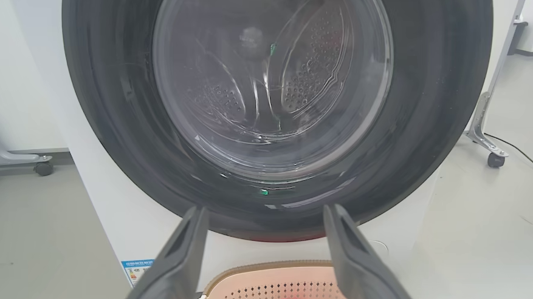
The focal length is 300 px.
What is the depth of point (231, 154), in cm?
47.0
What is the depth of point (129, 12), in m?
0.332
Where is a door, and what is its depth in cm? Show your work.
Position in the image: (115, 101)
Opposite edges: (76, 95), (478, 95)
Apparent size = 478 − 76 = 402 px
Physical size ≈ 46.3 cm
Distance from the camera = focal length × physical size ÷ apparent size = 300 × 46.3 ÷ 402 = 34.6 cm
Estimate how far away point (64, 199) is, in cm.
88.4
